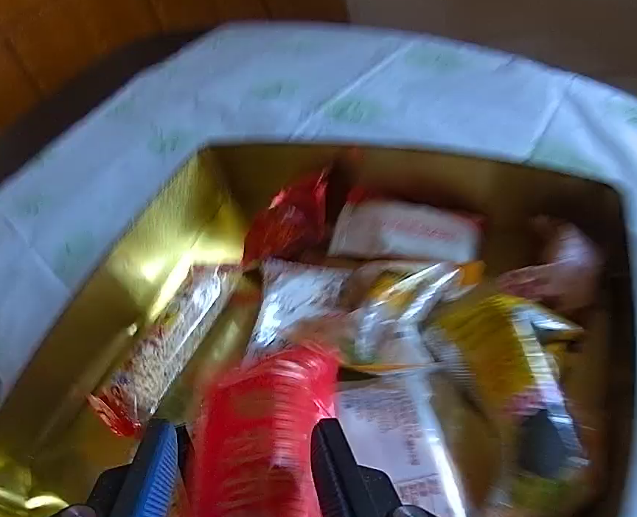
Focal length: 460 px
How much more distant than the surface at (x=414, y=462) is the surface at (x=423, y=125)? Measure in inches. 8.4 inches
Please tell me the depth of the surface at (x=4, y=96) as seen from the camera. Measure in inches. 34.0 inches
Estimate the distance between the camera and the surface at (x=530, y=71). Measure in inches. 14.9 inches
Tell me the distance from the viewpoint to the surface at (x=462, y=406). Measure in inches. 7.4 inches
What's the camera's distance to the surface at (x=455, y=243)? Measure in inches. 9.4 inches
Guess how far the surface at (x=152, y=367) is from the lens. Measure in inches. 8.2 inches
